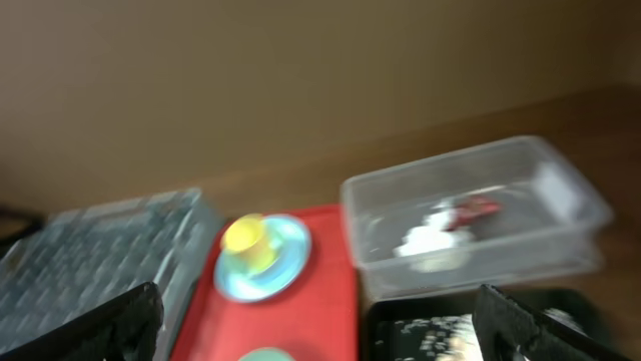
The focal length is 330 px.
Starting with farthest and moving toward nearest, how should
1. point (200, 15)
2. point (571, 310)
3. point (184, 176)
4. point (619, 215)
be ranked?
point (184, 176) → point (200, 15) → point (619, 215) → point (571, 310)

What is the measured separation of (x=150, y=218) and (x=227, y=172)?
8.82 inches

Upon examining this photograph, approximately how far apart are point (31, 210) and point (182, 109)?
701mm

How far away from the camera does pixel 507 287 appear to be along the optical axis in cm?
45.3

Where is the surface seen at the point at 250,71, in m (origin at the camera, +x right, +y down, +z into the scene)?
(-0.145, -0.233, 0.704)

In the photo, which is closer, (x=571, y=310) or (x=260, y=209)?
(x=571, y=310)

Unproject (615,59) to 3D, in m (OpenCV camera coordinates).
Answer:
(0.606, -0.243, 0.655)

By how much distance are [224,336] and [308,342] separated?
0.146 metres

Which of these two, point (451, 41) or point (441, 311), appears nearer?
point (441, 311)

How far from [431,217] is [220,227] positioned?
0.442 meters

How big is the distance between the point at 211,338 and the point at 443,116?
2.173ft

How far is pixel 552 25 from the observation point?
61.6cm

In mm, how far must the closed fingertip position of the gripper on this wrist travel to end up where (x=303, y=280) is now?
485

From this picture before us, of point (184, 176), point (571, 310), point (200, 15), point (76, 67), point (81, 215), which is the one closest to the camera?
point (571, 310)

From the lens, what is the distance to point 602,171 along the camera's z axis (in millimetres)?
544

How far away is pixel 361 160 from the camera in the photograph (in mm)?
756

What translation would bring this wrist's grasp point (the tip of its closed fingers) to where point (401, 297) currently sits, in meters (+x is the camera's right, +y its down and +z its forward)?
(0.124, 0.140, 0.386)

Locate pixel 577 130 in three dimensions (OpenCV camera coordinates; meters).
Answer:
(0.507, -0.094, 0.628)

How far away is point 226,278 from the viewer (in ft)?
1.951

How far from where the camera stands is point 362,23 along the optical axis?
628mm

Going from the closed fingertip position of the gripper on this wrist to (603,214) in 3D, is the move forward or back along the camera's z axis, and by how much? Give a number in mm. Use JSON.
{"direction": "forward", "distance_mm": 289}

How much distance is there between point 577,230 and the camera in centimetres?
38.6

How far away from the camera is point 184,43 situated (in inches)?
26.26

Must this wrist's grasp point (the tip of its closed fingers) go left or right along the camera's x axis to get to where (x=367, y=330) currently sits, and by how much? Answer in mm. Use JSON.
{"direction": "right", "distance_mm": 69}

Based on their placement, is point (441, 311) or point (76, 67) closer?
point (441, 311)

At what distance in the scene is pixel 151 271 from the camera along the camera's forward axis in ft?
2.147

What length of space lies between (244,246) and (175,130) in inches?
17.20
